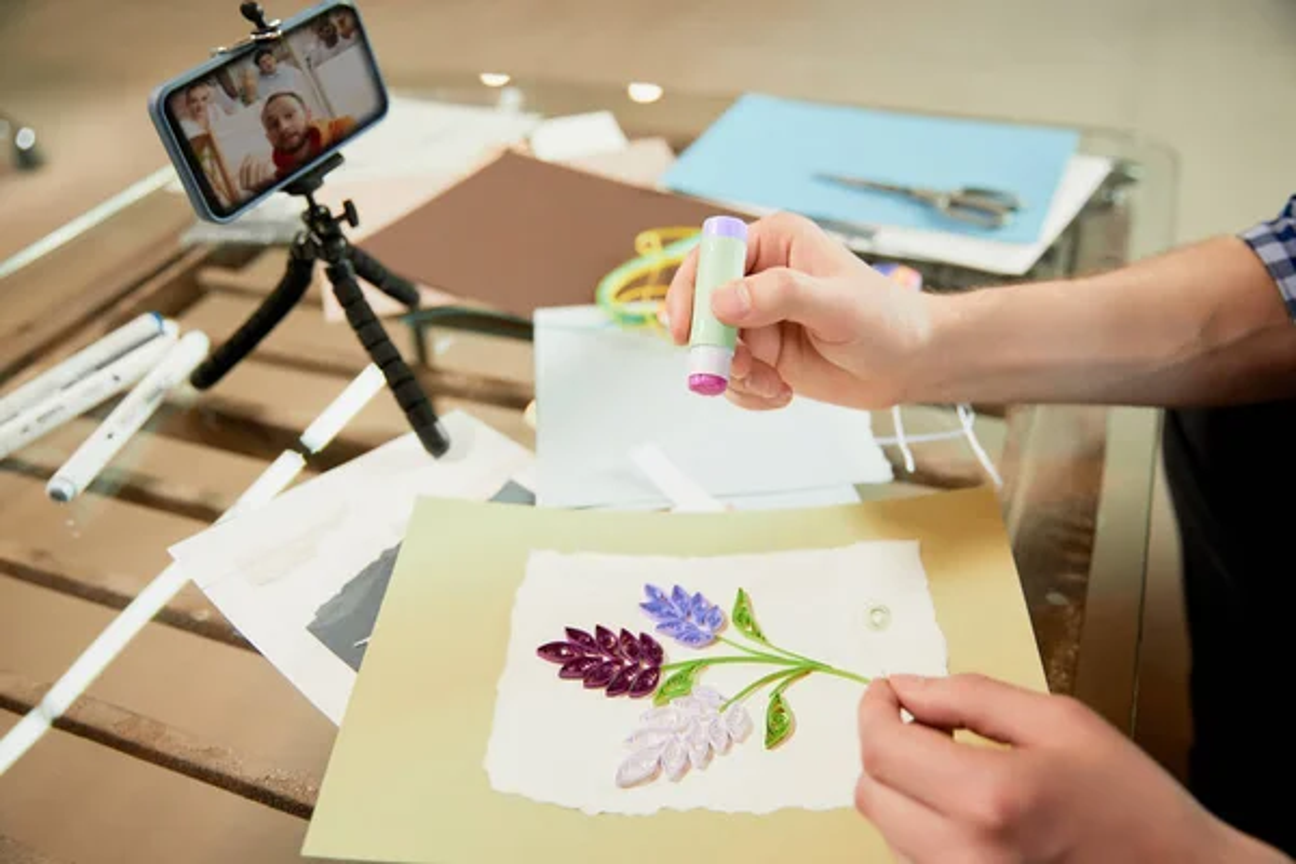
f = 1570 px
The real-world distance between the scissors at (947, 199) and the glue stick at (705, 325) is approximately 31.9 cm.
Width-wise, the tripod at (346, 297) comes in at 12.1 cm.
The camera depth at the glue stick at (705, 325) is 77.3 cm.
In this image, the depth of the tripod at (346, 297) is roughly 86.5 cm.
The camera sees the white textured paper at (789, 614) at a depth of 74.6 cm.
The image puts the scissors at (947, 199) at a depth of 102.6 cm.
